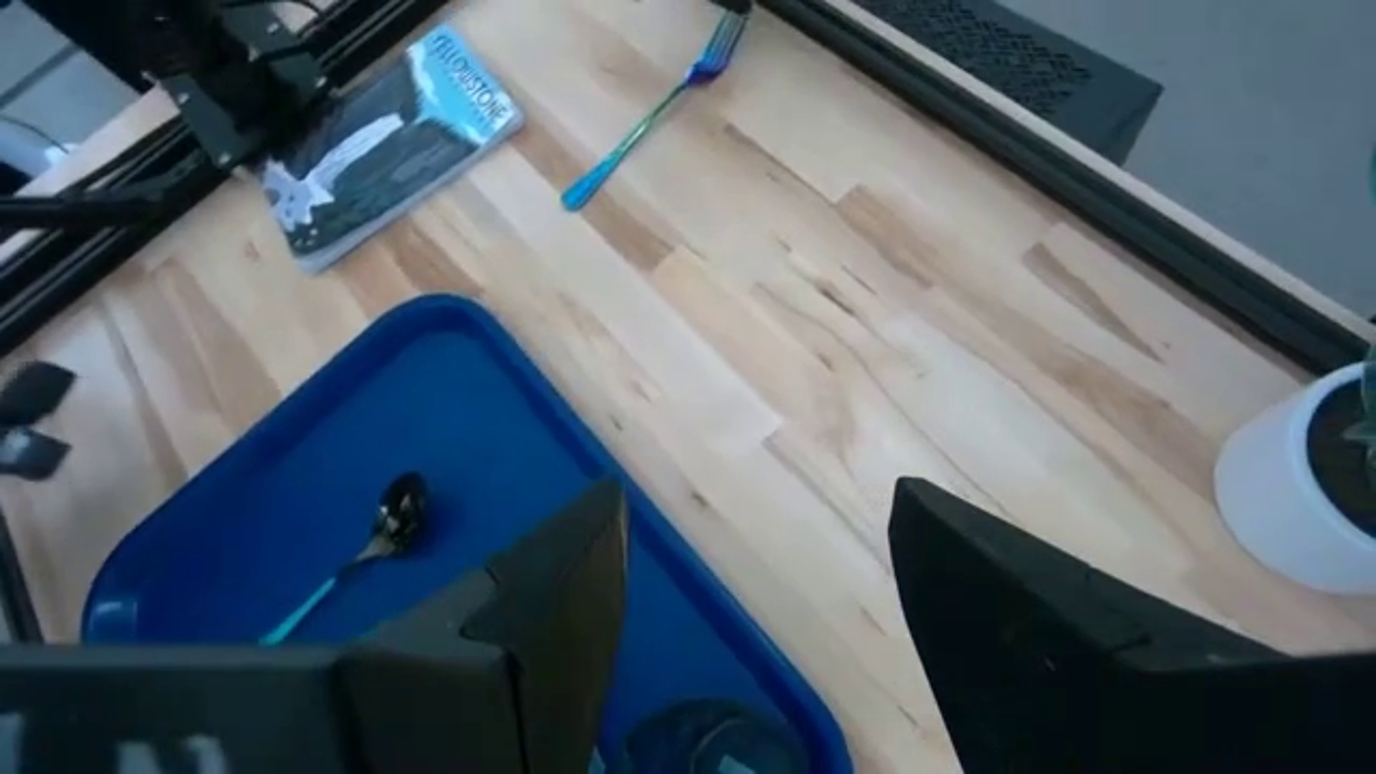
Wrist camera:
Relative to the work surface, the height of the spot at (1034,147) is 15mm.
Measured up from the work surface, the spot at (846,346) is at 0mm.
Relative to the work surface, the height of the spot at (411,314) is 21mm.
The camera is 421mm above the work surface.
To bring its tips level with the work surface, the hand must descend 313mm.
